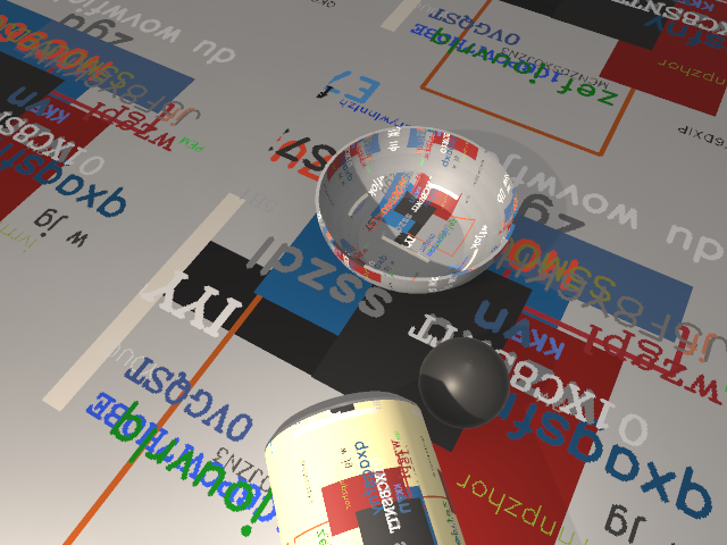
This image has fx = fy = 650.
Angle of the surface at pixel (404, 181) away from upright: 45 degrees
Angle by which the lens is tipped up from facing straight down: 34 degrees
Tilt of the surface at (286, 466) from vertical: 40 degrees
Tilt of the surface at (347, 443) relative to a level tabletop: 4 degrees
